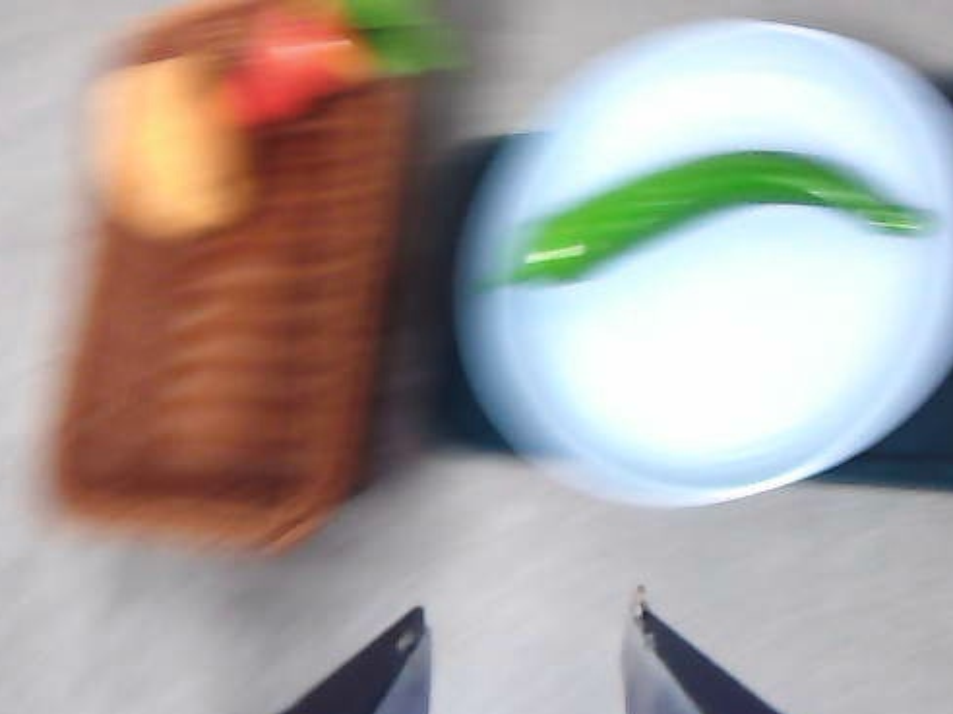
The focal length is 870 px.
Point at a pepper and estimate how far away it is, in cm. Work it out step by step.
Position in the image: (601, 227)
Opposite edges: (525, 234), (868, 186)
Size in the image = sqrt((868 - 525)^2 + (234 - 186)^2) = 346 px
Real size ≈ 14.2 cm
Depth = focal length * real size / size in the image = 870 * 14.2 / 346 = 35.7 cm
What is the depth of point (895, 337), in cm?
33.4
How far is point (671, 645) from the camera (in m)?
0.114
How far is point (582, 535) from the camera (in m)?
0.385
